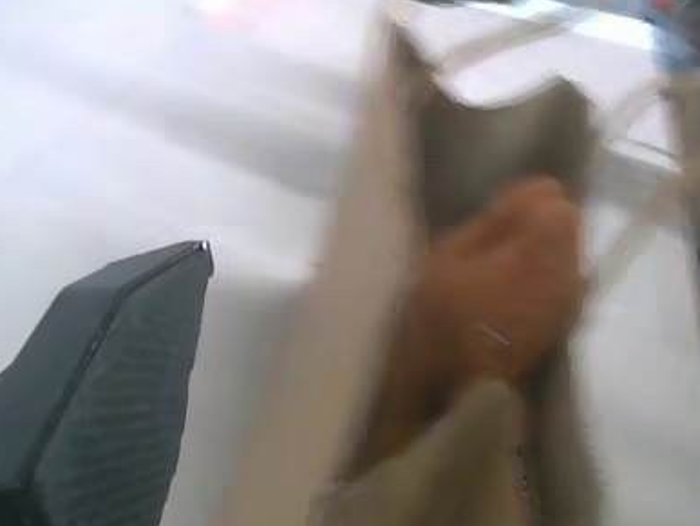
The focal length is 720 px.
point (199, 165) camera range (centimeters)	42
point-to-point distance point (89, 441)–point (187, 145) (centimeters)	38
point (187, 145) distance to camera (centimeters)	43
